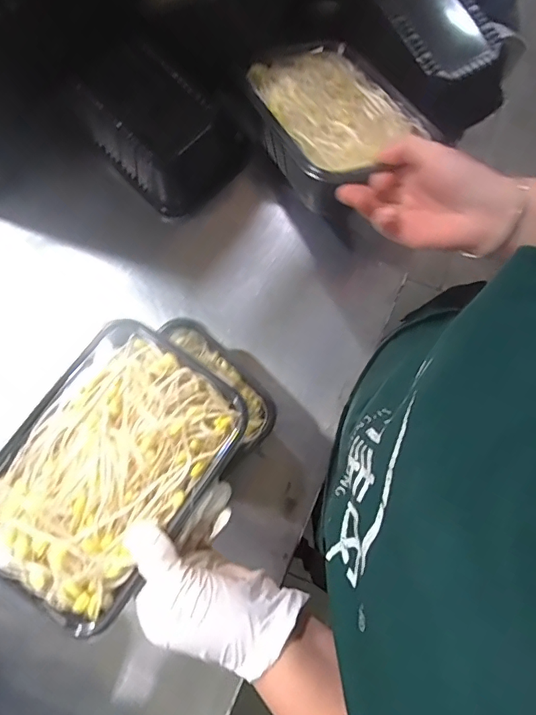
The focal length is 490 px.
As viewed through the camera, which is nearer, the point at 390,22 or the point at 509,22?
the point at 390,22

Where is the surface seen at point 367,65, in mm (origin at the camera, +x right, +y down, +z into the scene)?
(93, -273, 444)

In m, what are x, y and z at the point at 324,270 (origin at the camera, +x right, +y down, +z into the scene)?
(0.056, -0.087, 0.483)

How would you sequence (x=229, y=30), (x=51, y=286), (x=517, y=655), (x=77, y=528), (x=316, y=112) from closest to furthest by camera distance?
(x=517, y=655), (x=77, y=528), (x=316, y=112), (x=229, y=30), (x=51, y=286)

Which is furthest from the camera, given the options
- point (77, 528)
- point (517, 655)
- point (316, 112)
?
point (316, 112)

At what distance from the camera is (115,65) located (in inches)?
17.86

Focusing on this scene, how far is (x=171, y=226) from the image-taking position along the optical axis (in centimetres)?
49.8

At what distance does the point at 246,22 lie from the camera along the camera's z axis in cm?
44.5

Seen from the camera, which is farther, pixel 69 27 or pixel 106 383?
pixel 69 27

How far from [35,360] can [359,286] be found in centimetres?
33.0

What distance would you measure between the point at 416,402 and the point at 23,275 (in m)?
0.43

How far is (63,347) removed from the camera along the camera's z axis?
1.627 feet

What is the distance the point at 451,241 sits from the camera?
13.77 inches

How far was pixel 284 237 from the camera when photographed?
0.49 metres

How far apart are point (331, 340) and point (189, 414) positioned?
7.32 inches

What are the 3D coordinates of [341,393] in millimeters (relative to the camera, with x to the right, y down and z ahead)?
(71, 34, 471)

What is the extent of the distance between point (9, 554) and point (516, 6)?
0.68 metres

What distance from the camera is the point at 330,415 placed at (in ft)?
1.53

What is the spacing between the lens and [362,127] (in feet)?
1.29

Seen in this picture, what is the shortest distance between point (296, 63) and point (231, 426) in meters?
0.34

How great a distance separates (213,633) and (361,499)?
119 millimetres

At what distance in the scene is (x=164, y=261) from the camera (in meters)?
0.49
